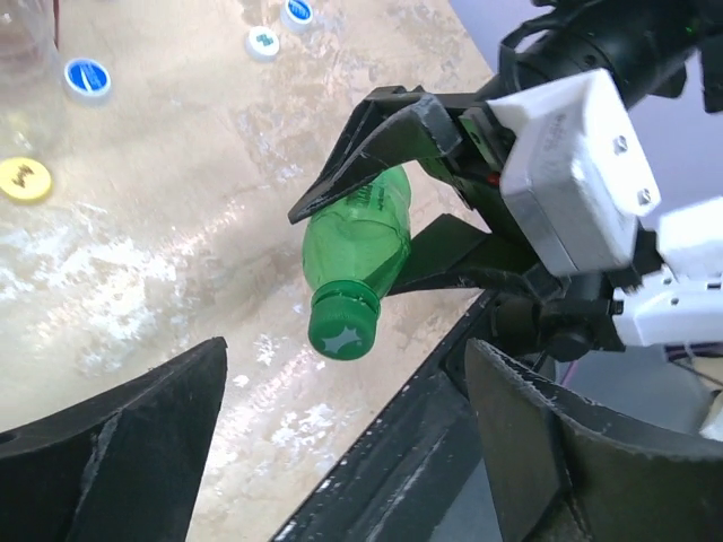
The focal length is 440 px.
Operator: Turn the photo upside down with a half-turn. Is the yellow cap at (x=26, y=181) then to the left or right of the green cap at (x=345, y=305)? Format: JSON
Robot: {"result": "right"}
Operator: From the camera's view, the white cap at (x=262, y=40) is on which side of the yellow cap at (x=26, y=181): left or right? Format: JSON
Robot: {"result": "right"}
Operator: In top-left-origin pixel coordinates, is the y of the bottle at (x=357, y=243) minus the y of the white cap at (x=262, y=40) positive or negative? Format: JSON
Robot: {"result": "positive"}
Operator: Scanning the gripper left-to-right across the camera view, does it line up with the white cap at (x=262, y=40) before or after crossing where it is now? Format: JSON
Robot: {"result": "before"}
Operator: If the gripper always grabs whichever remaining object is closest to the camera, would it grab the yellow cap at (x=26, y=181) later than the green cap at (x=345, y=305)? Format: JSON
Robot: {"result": "yes"}
